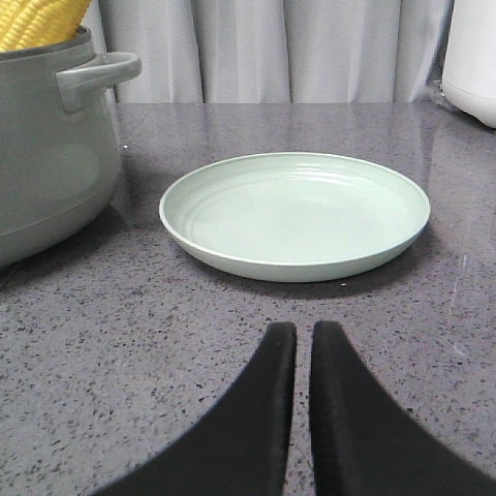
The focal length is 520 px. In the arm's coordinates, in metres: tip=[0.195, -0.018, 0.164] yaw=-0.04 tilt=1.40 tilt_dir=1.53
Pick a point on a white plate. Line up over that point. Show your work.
White plate: at (288, 217)
Going straight down, the gripper lands at: (305, 362)
Gap right in the picture ≈ -0.008 m
Gap up in the picture ≈ 0.266 m
Picture right, in the arm's axes = (cos(yaw), sin(yaw)) = (cos(-0.04), sin(-0.04)) = (0.999, -0.040)
Picture up, in the arm's axes = (-sin(yaw), cos(yaw)) = (0.040, 0.999)
Move = gap right × picture right + gap up × picture up = -0.008 × (0.999, -0.040) + 0.266 × (0.040, 0.999) = (0.003, 0.266) m
New position = tip + move = (0.195, -0.018) + (0.003, 0.266) = (0.198, 0.248) m
Length of the move = √(0.003² + 0.266²) = 0.266 m
Lined up to begin with (within 0.02 m)? 0.266 ≥ 0.02, so no
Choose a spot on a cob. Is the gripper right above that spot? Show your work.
Cob: at (18, 25)
Going straight down, the gripper lands at: (305, 362)
Gap right in the picture ≈ -0.184 m
Gap up in the picture ≈ 0.267 m
Picture right, in the arm's axes = (cos(yaw), sin(yaw)) = (cos(-0.04), sin(-0.04)) = (0.999, -0.040)
Picture up, in the arm's axes = (-sin(yaw), cos(yaw)) = (0.040, 0.999)
Move = gap right × picture right + gap up × picture up = -0.184 × (0.999, -0.040) + 0.267 × (0.040, 0.999) = (-0.173, 0.274) m
New position = tip + move = (0.195, -0.018) + (-0.173, 0.274) = (0.022, 0.256) m
Length of the move = √((-0.173)² + 0.274²) = 0.324 m
Lined up (within 0.02 m)? 0.324 ≥ 0.02, so no
